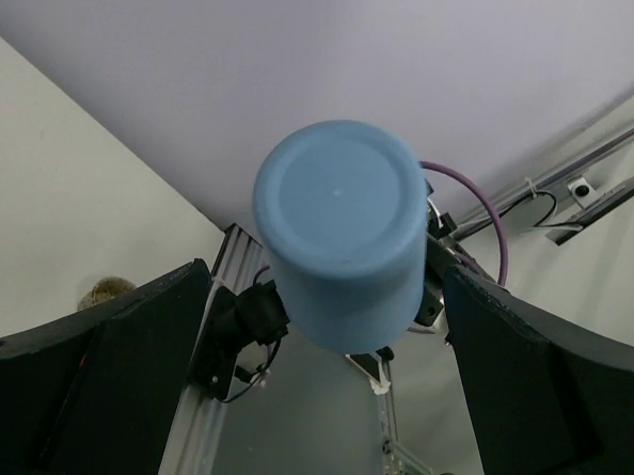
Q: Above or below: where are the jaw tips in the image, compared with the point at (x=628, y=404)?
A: above
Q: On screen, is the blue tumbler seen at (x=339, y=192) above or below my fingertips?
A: above
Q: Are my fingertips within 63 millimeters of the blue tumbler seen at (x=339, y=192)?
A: yes
